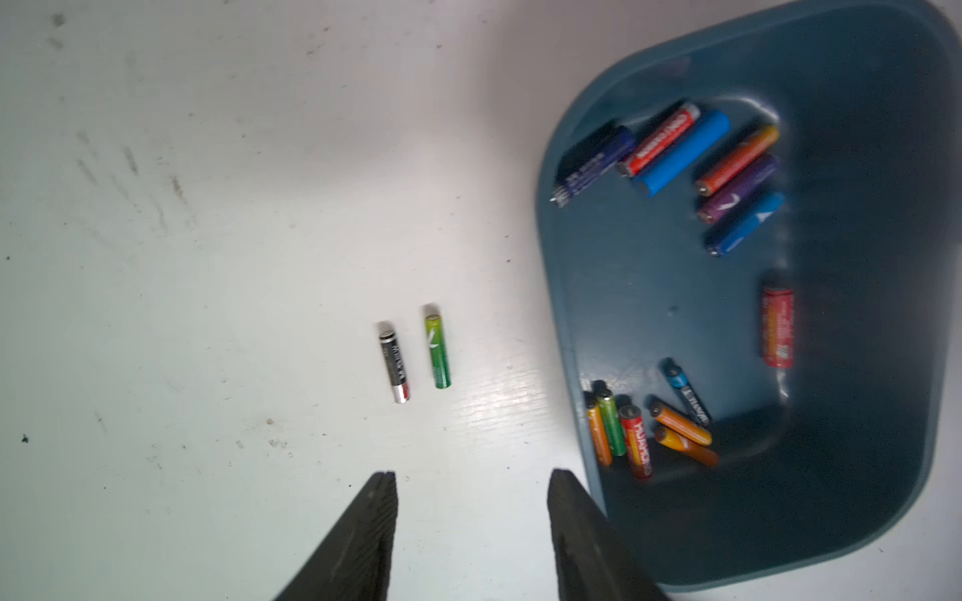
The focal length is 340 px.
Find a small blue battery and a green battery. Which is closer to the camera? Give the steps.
Small blue battery: at (713, 126), depth ≈ 17.0 cm
Green battery: at (432, 322), depth ≈ 19.7 cm
Depths: 17.0 < 19.7
Closer to the camera: small blue battery
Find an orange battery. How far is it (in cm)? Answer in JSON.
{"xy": [763, 138], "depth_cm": 17.4}
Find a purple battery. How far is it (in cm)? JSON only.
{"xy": [736, 191], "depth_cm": 18.0}
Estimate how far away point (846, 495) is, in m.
0.185
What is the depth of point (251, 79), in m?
0.172
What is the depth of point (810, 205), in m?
0.177
